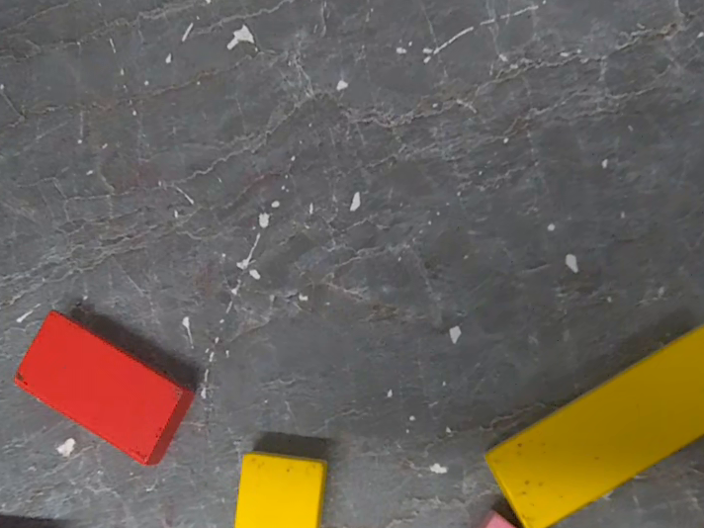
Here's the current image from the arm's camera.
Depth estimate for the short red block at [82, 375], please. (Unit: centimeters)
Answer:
24.6 cm
